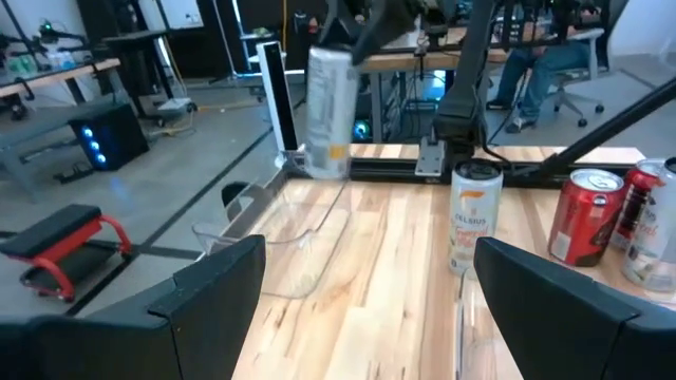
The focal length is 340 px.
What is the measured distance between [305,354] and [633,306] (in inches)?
15.13

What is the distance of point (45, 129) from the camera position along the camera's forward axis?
2.759m

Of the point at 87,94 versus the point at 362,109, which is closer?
the point at 362,109

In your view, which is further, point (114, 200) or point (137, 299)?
point (114, 200)

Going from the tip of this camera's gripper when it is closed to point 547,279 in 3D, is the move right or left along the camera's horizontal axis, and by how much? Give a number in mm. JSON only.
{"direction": "right", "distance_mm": 36}

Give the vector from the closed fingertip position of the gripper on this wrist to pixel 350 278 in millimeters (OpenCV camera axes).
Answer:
(3, 103, 381)

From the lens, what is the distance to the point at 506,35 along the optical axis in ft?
5.657

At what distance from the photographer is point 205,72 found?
15.975 ft

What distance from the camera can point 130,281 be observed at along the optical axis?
1770 millimetres

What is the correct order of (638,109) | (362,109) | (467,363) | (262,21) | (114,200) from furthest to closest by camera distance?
(262,21) > (114,200) > (362,109) > (638,109) > (467,363)

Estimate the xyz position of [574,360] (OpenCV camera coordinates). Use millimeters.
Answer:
(47, 34, 68)

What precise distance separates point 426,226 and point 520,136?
2.421 m

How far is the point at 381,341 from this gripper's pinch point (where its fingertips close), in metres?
0.330

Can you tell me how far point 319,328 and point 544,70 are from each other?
9.227 ft

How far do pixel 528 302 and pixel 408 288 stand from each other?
15.62 inches

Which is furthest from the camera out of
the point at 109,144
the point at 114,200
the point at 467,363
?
the point at 109,144

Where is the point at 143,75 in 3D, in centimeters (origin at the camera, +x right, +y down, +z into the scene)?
(-215.9, -128.1, 369.5)

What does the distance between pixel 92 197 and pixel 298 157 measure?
8.543ft

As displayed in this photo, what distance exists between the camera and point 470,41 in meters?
0.603

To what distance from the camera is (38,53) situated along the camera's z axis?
9.546 feet

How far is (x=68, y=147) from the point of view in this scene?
3.135m

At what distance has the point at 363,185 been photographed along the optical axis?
0.710 meters

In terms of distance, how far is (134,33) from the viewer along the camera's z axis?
11.906ft

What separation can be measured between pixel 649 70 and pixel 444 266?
4589 millimetres

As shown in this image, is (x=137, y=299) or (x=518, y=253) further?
(x=518, y=253)

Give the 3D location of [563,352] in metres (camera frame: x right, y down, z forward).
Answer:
(0.046, 0.033, 0.070)

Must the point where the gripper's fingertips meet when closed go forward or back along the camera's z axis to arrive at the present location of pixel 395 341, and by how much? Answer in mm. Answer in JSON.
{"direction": "forward", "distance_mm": 287}
